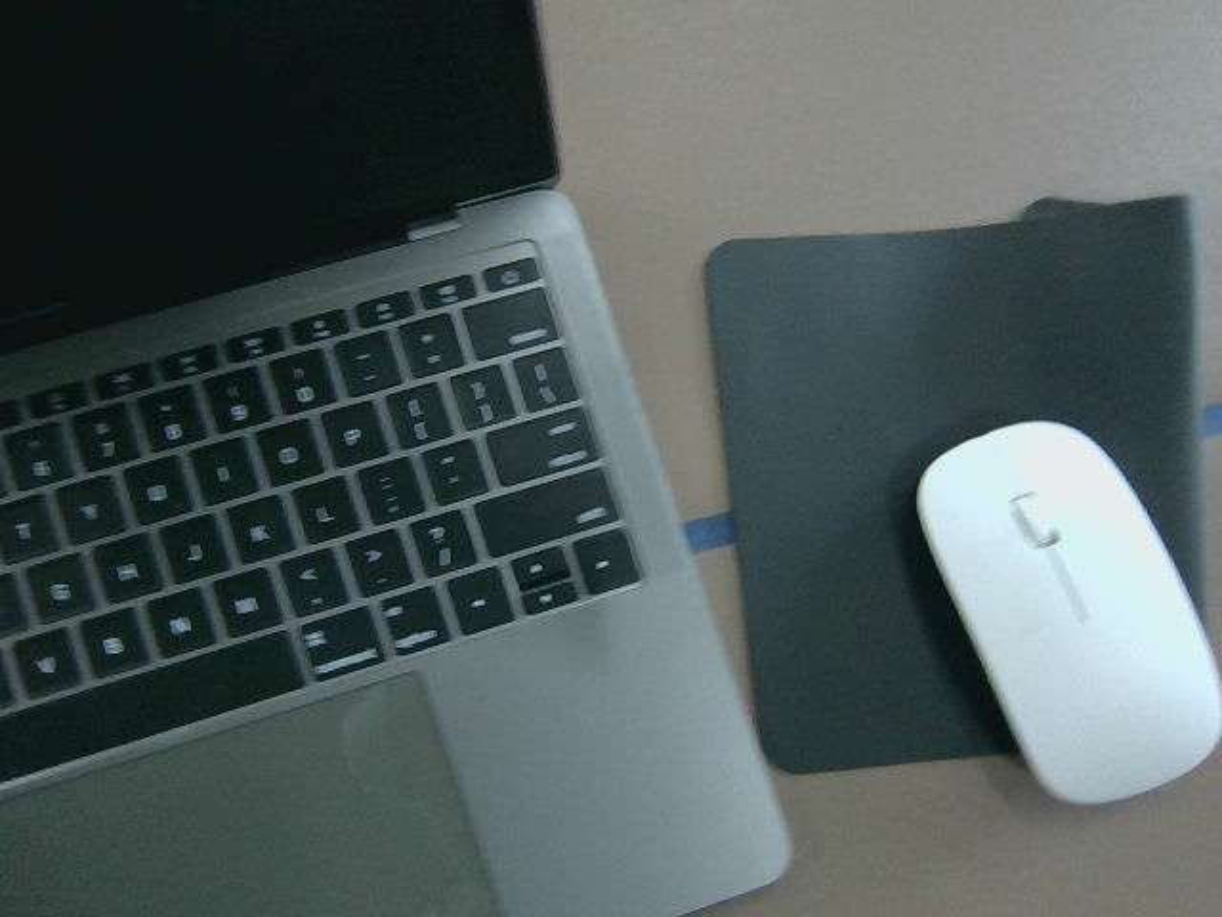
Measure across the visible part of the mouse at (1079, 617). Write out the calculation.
True span ~ 11.3 cm
Opposite edges: (995, 430), (1155, 785)
Span in the image = sqrt((1155 - 995)**2 + (785 - 430)**2) = 389 px
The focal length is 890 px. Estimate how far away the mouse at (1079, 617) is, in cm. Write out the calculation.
Distance = focal length * true span / span in the image = 890 * 11.3 / 389 = 25.9 cm
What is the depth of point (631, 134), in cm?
27.8
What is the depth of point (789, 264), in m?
0.278
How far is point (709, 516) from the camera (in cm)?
27.2
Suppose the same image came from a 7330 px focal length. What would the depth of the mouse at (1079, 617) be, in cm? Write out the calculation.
Distance = focal length * true span / span in the image = 7330 * 11.3 / 389 = 212.9 cm
